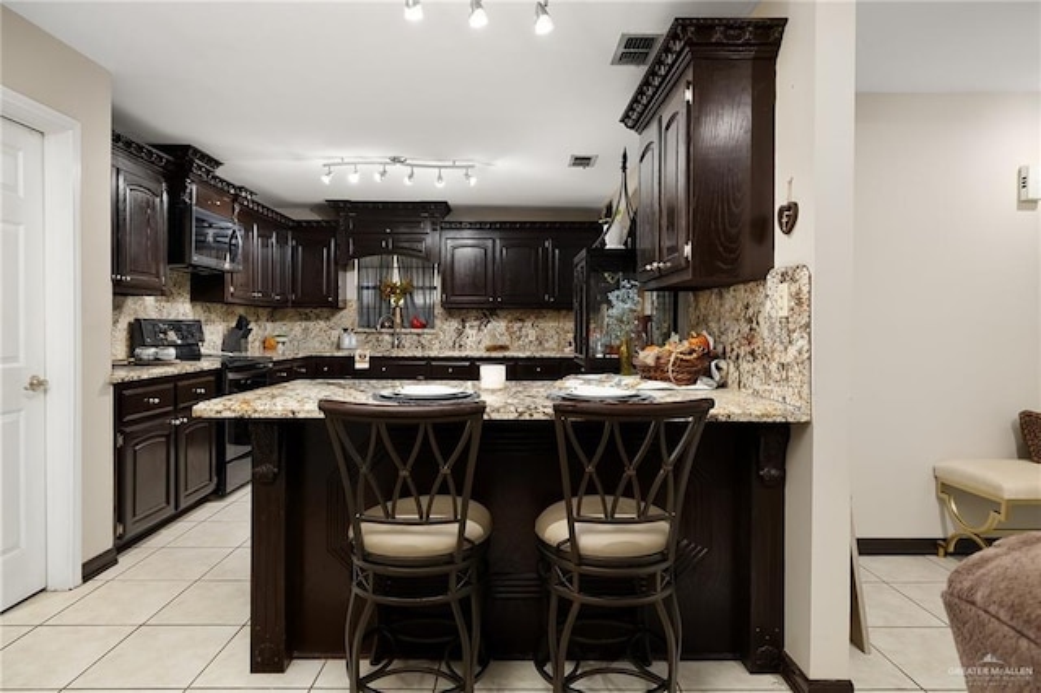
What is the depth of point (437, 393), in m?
2.141
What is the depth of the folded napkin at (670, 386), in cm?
271.3
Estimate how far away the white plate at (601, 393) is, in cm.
211.1
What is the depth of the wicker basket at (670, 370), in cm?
276.2
